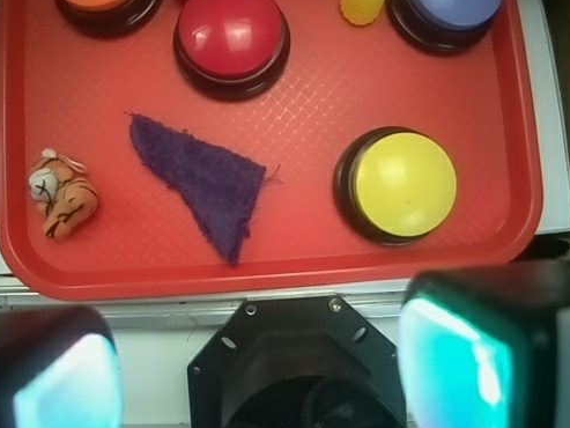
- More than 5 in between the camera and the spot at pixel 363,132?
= Yes.
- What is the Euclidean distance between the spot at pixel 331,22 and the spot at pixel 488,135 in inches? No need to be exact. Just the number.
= 6
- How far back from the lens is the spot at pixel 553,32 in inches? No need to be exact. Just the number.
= 12
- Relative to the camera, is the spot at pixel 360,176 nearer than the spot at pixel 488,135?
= Yes.
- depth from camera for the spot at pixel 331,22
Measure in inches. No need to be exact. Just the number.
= 12
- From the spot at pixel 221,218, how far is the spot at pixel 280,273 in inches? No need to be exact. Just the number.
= 2
